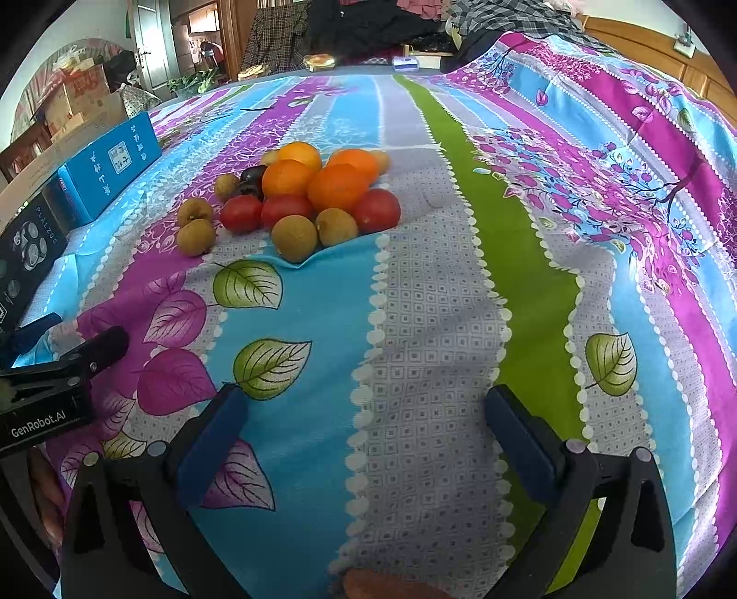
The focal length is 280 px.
Prompt: Between pixel (204, 119) and pixel (359, 400), which is further from where the shot was taken?
Response: pixel (204, 119)

Prompt: Is it the case that pixel (380, 457) is closer to the camera than pixel (152, 269)? Return a boolean.
Response: true

Prompt: For the log: distance between pixel (152, 269) and pixel (380, 457)?
Response: around 18 centimeters

Prompt: Depth of pixel (549, 194) from the viewer?
Response: around 20 centimeters

Prompt: I need to know which is nearer the camera, pixel (476, 91) or pixel (570, 216).
Response: pixel (570, 216)

